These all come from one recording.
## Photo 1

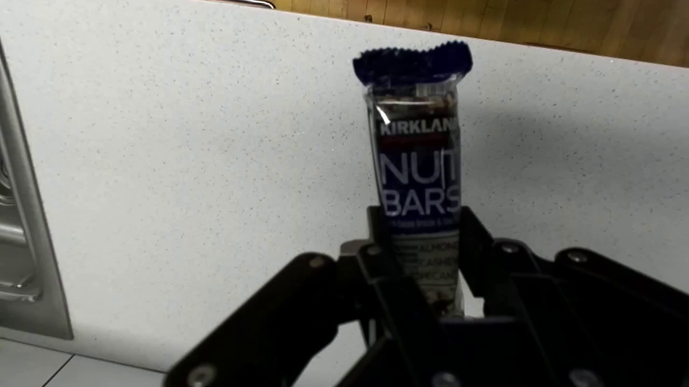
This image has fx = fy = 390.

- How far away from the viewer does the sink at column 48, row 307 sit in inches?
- around 27.4 inches
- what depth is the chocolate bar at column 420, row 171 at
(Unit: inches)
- around 5.6 inches
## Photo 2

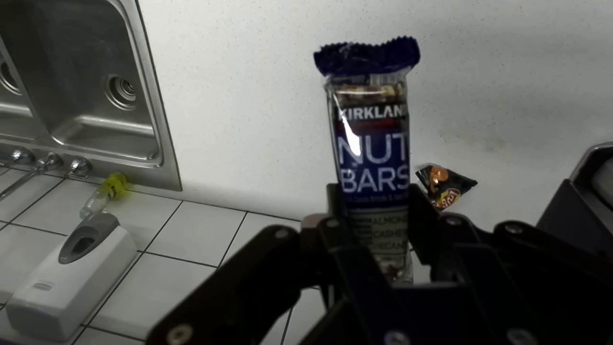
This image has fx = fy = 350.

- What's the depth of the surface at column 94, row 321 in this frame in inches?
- around 28.8 inches
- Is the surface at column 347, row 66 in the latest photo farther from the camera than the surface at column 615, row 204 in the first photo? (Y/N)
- N
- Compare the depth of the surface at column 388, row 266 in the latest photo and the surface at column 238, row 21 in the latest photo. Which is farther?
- the surface at column 238, row 21 in the latest photo
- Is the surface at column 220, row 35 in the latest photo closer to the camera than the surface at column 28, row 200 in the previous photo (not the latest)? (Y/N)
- N
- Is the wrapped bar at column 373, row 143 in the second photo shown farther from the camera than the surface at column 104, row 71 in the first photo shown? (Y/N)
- N
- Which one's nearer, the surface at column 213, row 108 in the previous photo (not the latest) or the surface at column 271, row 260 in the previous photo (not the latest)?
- the surface at column 213, row 108 in the previous photo (not the latest)
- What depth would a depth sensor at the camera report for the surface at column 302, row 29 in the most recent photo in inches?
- around 27.2 inches
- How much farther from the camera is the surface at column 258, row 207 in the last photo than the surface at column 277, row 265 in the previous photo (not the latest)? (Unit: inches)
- 16.8 inches
